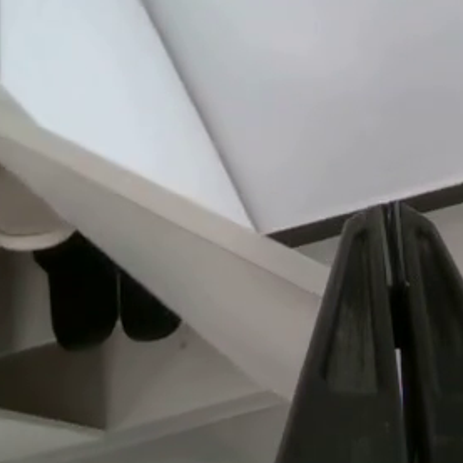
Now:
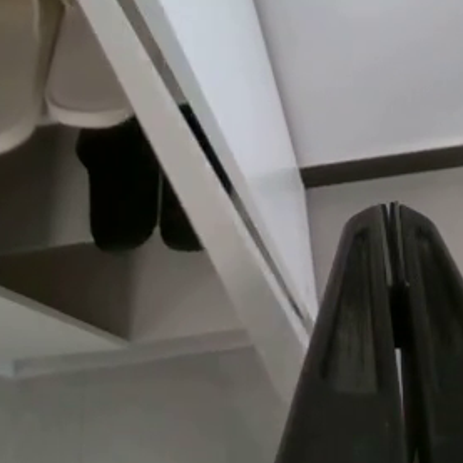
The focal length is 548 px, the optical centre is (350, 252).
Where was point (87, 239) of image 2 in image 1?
[50, 340]
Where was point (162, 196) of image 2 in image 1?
[121, 294]
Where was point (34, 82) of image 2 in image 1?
out of view
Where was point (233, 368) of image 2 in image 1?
[215, 442]
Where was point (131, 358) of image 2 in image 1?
[112, 446]
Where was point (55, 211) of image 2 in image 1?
[18, 317]
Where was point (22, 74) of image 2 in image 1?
out of view
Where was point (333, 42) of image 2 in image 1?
[272, 122]
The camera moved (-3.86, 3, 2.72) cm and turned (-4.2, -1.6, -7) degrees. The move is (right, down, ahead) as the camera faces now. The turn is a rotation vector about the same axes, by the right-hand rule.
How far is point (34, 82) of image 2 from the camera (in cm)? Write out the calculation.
In image 1: out of view, so can't triangulate
Depth ≈ 39.8 cm
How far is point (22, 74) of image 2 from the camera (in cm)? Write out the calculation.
In image 1: out of view, so can't triangulate
Depth ≈ 40.1 cm
